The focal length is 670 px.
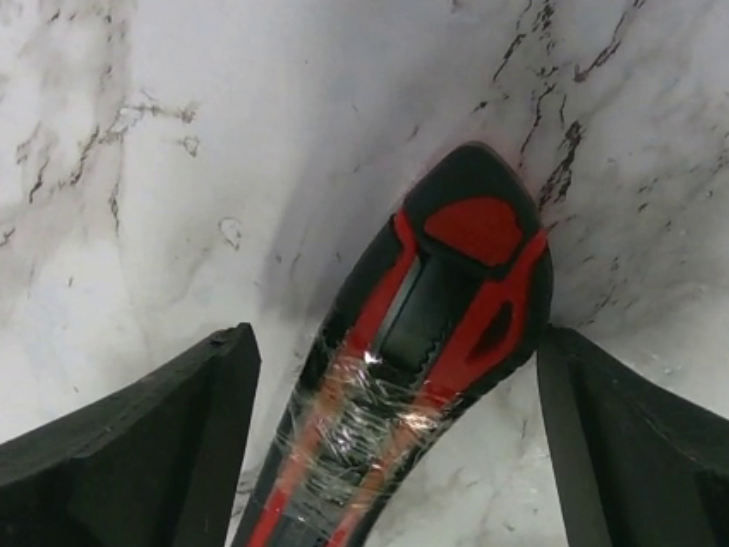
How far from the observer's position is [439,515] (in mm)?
179

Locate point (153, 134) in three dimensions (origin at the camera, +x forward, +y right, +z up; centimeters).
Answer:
(15.4, -4.7, 3.1)

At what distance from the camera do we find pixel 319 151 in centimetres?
14.5

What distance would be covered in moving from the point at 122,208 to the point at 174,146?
0.073ft

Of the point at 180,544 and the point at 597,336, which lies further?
the point at 597,336

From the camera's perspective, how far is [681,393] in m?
0.146

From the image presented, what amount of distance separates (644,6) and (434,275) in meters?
0.062

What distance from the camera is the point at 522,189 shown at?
5.03 inches

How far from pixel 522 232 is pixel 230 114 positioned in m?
0.068

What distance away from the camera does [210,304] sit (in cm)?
17.0

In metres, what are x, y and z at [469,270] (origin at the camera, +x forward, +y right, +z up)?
(0.125, 0.020, 0.001)

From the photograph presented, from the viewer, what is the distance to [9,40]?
154mm

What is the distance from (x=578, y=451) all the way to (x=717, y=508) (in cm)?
4.7

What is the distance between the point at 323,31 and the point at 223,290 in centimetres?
6.7

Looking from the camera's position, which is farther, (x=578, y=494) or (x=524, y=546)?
(x=524, y=546)

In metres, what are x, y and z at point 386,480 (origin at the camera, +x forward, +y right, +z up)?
(0.154, 0.005, -0.047)

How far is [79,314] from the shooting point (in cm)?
18.2

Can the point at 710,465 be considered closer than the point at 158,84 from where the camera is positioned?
Yes

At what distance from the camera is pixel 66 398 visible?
19.6 centimetres

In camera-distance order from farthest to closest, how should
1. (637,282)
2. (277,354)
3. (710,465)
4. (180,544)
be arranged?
(277,354)
(637,282)
(180,544)
(710,465)

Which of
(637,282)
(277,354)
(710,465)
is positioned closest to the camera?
(710,465)

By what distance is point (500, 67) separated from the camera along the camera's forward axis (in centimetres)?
12.8
